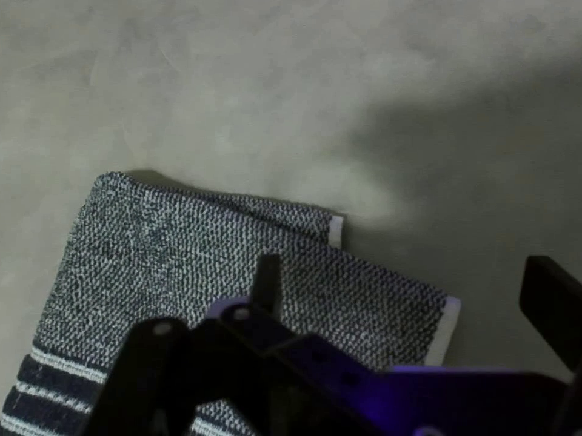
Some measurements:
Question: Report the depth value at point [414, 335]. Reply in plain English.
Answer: 0.223 m from the camera.

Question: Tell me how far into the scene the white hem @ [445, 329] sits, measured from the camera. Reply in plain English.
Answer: Maybe 0.221 m.

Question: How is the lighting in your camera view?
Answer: Dim, with soft shadows

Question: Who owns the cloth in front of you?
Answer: I can't tell who owns it from this photo.

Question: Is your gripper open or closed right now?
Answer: It looks open, with a wide gap between the dark fingers.

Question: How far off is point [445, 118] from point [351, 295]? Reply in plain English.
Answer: approx 0.126 m

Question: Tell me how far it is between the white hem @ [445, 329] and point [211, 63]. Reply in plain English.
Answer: They're about 0.250 m apart.

